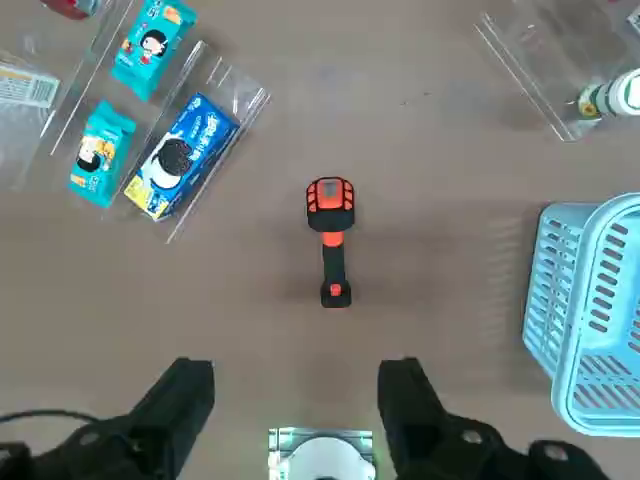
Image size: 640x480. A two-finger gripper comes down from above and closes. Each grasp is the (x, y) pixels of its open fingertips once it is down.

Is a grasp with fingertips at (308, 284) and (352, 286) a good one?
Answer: No

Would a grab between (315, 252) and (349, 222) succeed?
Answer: No

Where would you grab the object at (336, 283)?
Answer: [[316, 245], [349, 242]]

